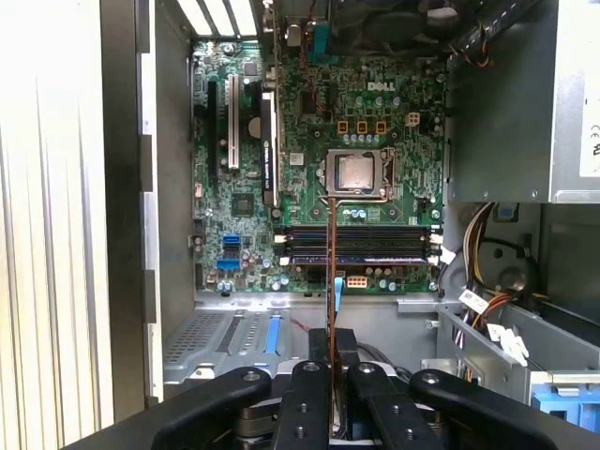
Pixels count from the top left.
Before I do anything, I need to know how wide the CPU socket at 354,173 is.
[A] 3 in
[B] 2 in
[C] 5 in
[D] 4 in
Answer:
B
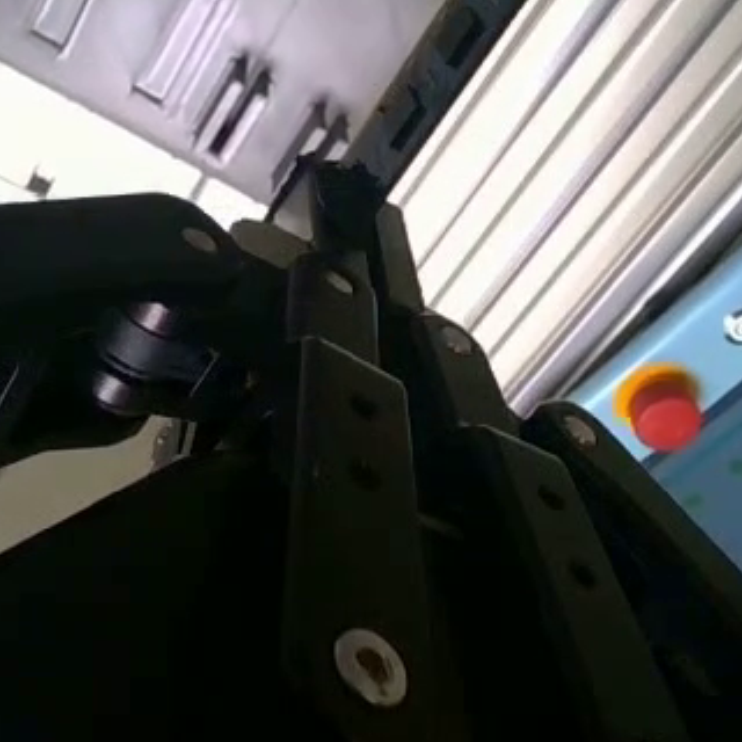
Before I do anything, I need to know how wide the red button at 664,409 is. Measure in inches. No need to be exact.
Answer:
1 in
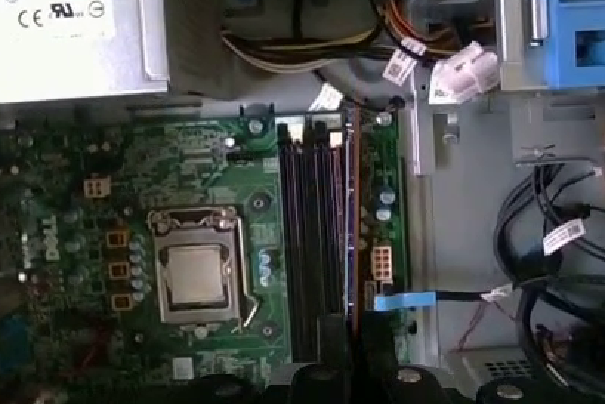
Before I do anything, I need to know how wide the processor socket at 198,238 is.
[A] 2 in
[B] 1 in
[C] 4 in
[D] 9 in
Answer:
A
